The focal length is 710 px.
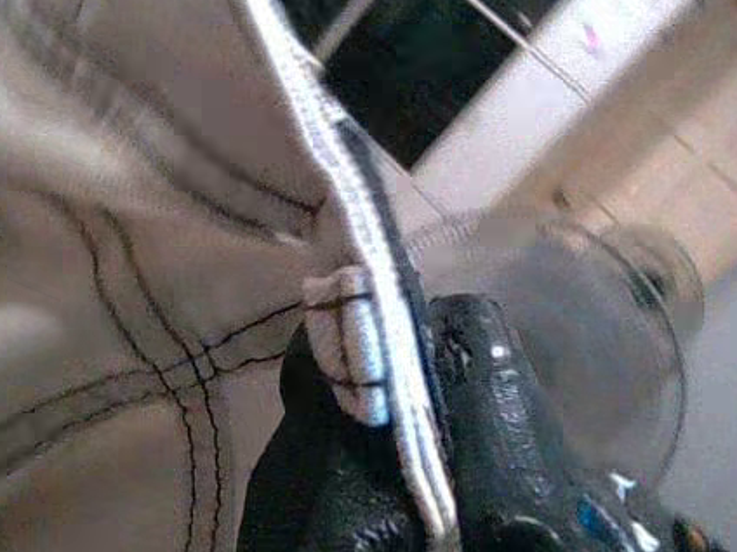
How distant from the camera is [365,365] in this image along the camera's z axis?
65 mm

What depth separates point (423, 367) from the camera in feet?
0.219

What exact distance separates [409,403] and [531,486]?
0.013m

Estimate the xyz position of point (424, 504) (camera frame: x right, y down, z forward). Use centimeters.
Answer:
(0.5, 2.0, 6.1)

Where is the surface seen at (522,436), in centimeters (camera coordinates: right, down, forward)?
(1.3, 1.4, 6.3)

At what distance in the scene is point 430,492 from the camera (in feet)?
0.202

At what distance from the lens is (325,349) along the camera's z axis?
67 millimetres

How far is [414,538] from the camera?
61mm

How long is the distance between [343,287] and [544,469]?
0.078 feet

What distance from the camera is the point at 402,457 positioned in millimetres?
63

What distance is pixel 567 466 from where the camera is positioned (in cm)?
6.2

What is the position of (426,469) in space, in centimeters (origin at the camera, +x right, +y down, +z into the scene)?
(0.5, 1.7, 6.2)

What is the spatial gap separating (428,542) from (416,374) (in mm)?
15

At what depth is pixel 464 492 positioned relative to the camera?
61 millimetres

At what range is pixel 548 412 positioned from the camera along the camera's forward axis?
6.7 centimetres
